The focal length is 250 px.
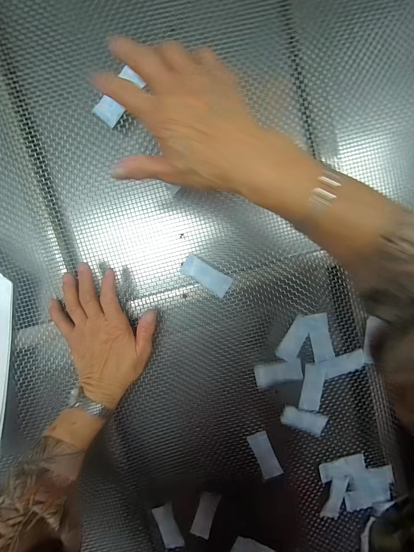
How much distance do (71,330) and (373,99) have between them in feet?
2.51

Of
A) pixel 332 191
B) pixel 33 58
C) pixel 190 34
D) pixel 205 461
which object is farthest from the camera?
pixel 190 34

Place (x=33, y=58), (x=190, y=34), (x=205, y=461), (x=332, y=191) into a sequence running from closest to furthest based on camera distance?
(x=332, y=191), (x=33, y=58), (x=205, y=461), (x=190, y=34)

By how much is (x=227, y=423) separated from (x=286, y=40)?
0.79 metres

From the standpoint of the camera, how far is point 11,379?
0.33 metres

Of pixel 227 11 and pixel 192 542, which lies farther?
pixel 227 11

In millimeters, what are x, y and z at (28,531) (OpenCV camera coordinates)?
(-167, 239, 231)

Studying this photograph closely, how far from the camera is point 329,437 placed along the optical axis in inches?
14.75

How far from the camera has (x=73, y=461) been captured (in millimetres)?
264

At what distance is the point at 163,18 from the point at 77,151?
0.47 m

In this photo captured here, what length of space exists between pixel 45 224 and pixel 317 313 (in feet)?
1.28

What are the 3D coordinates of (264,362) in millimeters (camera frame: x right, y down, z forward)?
(84, 126, 362)

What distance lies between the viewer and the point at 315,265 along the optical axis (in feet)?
1.14

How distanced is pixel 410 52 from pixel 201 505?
94.5cm

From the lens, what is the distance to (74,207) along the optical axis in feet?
1.05

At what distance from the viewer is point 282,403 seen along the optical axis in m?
0.37

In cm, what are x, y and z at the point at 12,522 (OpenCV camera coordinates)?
(-17.7, 22.5, 22.6)

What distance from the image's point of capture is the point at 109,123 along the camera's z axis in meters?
0.31

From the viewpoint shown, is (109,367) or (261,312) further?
(261,312)

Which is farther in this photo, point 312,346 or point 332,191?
point 312,346

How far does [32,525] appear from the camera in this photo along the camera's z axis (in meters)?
0.23

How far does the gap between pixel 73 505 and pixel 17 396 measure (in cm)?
16.3

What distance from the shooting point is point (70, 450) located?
265 millimetres
